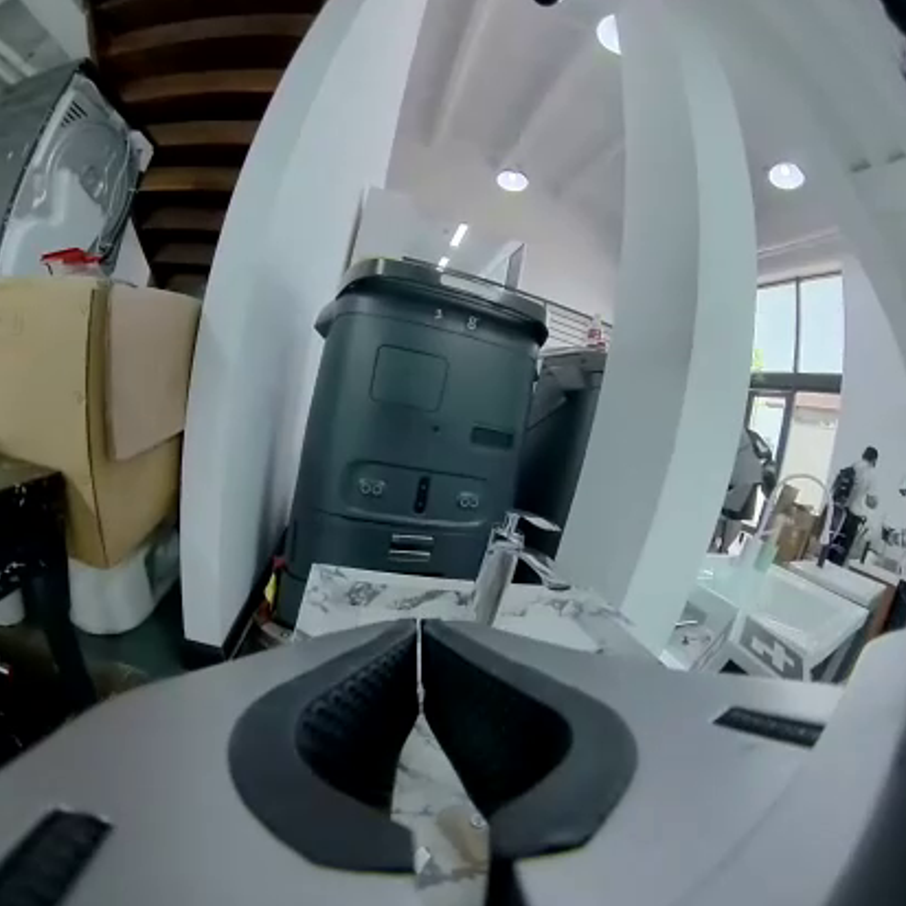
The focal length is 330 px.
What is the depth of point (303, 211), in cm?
69.8
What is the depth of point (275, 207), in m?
0.530
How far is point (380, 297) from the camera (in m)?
0.665
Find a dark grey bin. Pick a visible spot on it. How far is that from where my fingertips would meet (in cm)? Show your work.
Where the fingertips would meet: at (438, 610), depth: about 11.0 cm
Dark grey bin: at (424, 435), depth: about 72.5 cm
Forward = object depth - fingertip depth = 72.5 - 11.0 = 61.5 cm
Right of the fingertips: about 1.2 cm
Down from the fingertips: about -10.4 cm
Straight-line distance = sqrt(forward^2 + right^2 + down^2) = sqrt(61.5^2 + 1.2^2 + (-10.4)^2) = 62.4 cm
